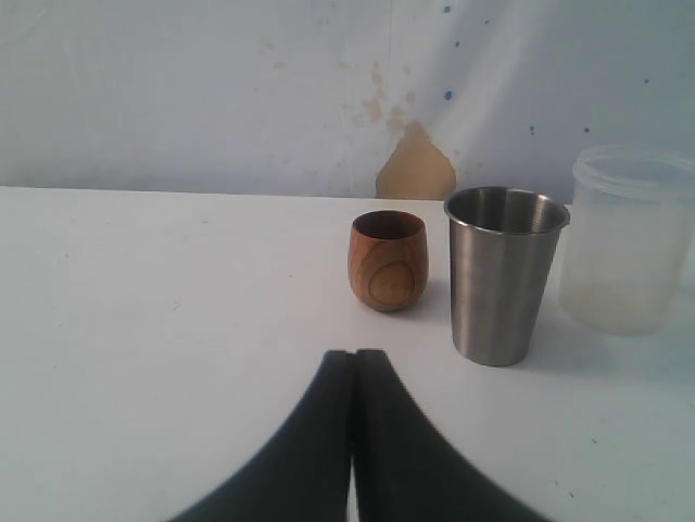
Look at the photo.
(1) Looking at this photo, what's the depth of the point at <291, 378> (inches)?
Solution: 16.3 inches
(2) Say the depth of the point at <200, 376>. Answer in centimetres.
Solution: 41.8 centimetres
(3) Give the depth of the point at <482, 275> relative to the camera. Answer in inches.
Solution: 15.2 inches
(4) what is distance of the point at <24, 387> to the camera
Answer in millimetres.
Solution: 411 millimetres
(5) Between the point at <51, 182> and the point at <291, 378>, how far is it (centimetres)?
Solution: 63.2 centimetres
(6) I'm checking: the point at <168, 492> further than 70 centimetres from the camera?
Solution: no
